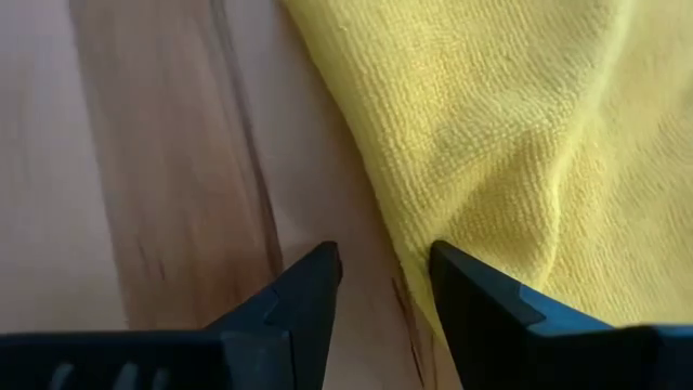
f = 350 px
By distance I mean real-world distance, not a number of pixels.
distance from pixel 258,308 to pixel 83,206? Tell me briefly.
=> Around 6.3 centimeters, point to point.
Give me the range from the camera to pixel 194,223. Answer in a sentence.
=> I'd estimate 9.8 centimeters.
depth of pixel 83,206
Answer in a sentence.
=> It's 9.2 centimeters away.
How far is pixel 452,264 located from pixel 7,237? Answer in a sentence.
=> They're about 11.2 centimeters apart.
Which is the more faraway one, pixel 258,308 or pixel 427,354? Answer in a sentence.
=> Pixel 427,354 is farther.
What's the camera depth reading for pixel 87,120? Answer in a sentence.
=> I'd say 9.4 centimeters.
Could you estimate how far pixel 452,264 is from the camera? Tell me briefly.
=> Around 8.7 centimeters.
